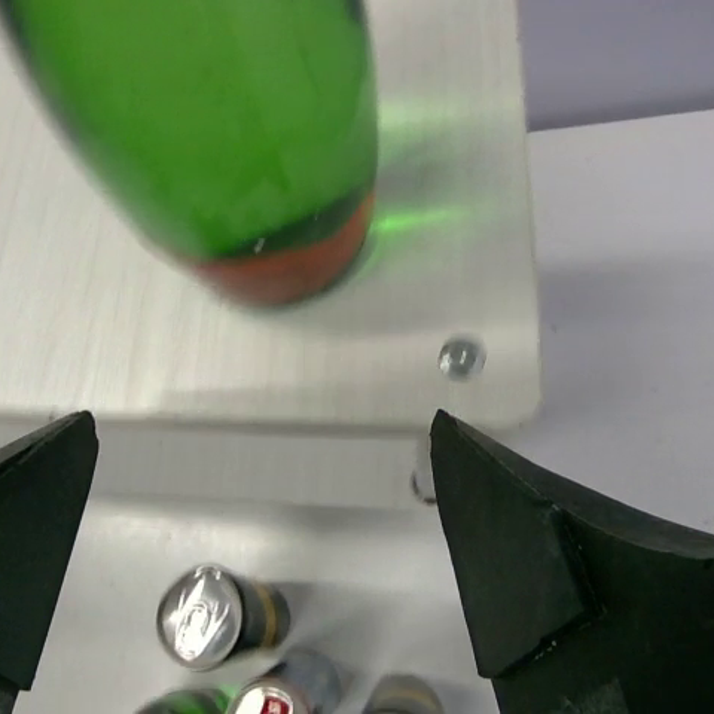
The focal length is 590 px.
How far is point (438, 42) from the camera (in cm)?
19.6
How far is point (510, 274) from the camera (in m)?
0.164
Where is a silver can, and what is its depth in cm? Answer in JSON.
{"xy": [217, 613], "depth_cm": 34.1}
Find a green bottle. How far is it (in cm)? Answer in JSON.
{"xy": [220, 115], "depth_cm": 10.8}
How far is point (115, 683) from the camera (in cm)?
48.1
